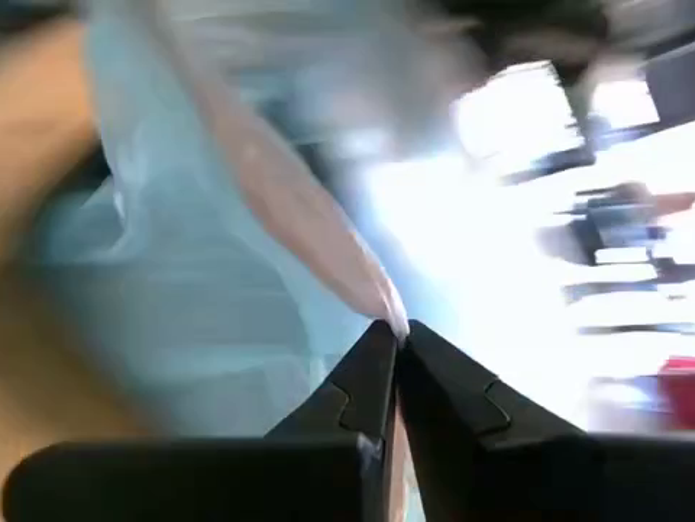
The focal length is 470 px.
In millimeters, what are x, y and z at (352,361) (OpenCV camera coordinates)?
(1, 17, 80)

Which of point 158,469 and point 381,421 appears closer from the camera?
point 158,469

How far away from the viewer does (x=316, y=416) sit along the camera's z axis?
0.062m

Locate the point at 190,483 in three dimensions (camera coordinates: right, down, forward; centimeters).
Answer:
(-1.1, 1.6, 3.3)

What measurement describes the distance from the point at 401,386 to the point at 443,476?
0.077 ft

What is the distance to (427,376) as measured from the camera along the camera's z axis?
7.7cm

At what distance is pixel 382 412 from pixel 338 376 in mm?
13

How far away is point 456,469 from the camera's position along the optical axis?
0.065m

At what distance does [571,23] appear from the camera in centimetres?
24.7

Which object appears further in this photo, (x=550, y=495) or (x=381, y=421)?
(x=381, y=421)

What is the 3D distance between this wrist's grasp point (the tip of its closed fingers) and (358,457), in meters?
0.077

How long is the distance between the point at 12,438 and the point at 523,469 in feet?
1.473

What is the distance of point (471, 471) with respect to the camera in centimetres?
6.0

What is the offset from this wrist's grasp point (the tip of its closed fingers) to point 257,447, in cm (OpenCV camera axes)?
(-1.9, -0.5, -7.5)

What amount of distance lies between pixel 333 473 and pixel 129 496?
0.015 metres

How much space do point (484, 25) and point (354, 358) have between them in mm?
241

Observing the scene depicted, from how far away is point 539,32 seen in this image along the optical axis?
254 millimetres

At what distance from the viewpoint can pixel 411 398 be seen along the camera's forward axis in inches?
3.46

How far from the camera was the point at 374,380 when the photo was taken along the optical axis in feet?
0.239

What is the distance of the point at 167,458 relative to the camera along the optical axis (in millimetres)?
33

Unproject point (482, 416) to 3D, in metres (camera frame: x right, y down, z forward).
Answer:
(0.018, 0.021, 0.062)
